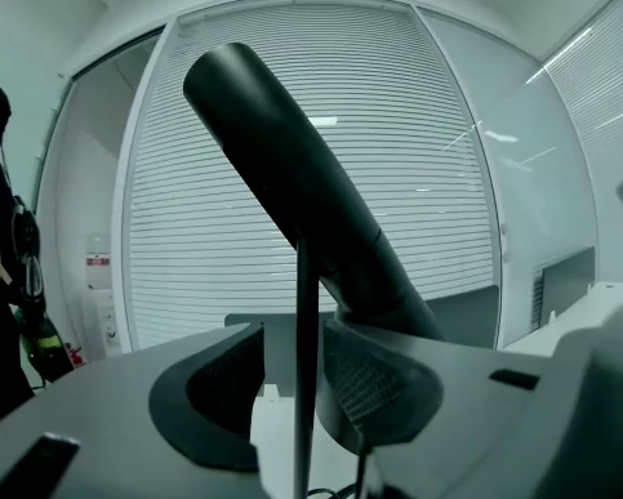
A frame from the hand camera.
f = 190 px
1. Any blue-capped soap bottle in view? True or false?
False.
2. What is the distance between the camera and the surface at (146, 248)?
0.462m.
